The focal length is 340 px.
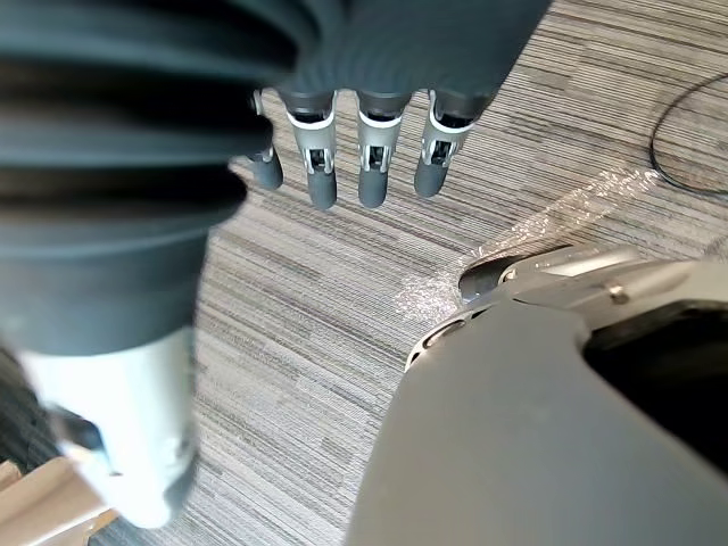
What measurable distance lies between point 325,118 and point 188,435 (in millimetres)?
111

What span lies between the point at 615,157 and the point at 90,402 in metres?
0.665

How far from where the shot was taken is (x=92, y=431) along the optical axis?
89 millimetres

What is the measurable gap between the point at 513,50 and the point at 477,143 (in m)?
0.559

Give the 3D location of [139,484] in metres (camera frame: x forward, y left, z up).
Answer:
(0.102, 0.064, -0.059)

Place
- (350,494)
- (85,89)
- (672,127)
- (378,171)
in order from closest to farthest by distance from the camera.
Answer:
1. (85,89)
2. (378,171)
3. (672,127)
4. (350,494)

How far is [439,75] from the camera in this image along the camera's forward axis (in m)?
0.074

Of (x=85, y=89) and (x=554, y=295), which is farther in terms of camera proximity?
(x=554, y=295)

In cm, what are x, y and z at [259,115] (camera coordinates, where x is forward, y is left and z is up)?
(6.3, 1.7, 3.1)

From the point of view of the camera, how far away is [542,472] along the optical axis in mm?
90

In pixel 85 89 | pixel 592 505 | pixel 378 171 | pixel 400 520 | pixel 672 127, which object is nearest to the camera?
pixel 85 89

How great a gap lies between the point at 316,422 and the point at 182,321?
0.643m

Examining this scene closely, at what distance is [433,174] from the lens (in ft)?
0.523

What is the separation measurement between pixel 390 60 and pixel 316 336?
0.619 m

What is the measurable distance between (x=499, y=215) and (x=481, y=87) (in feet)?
1.731

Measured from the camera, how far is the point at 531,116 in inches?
21.59

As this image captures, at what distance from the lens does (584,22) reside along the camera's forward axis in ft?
1.725

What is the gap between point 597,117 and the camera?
1.707 feet

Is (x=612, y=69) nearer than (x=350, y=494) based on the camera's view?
Yes

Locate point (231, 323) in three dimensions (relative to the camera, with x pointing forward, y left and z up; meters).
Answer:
(0.731, 0.262, -0.079)

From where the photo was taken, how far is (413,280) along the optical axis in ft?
1.982

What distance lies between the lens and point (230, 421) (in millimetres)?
733
